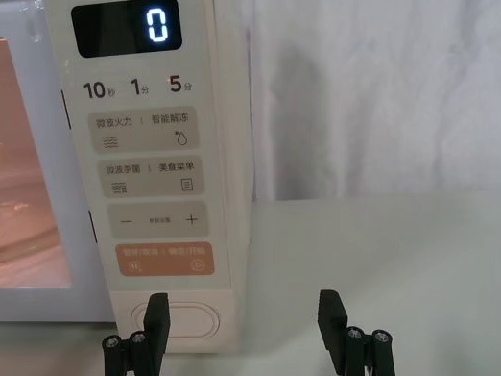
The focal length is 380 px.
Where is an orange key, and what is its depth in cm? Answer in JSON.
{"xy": [164, 259], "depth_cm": 22.7}
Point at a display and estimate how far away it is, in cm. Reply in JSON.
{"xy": [127, 25], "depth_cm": 18.1}
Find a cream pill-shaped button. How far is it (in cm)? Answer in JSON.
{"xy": [182, 316], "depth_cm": 24.3}
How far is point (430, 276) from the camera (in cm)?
33.0
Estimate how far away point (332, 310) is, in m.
0.16
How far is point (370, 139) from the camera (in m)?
0.54
